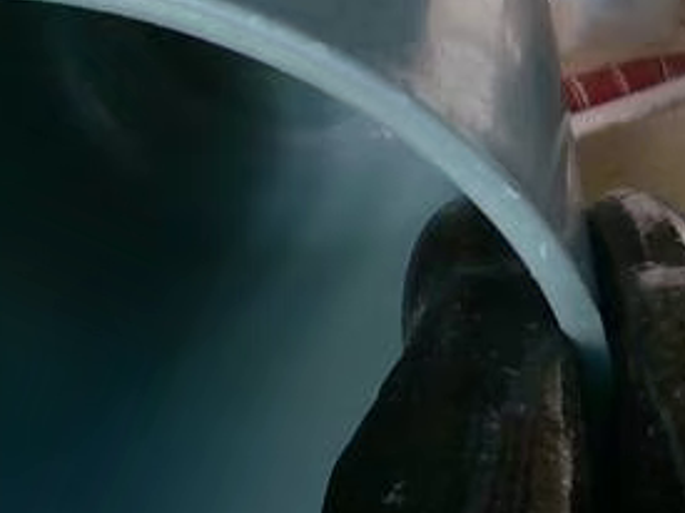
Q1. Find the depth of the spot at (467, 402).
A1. 6 cm.

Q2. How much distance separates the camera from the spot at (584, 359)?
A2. 7 cm.

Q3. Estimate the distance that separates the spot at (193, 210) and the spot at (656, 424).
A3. 12 cm.

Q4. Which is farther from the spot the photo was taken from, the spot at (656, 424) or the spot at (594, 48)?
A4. The spot at (594, 48).

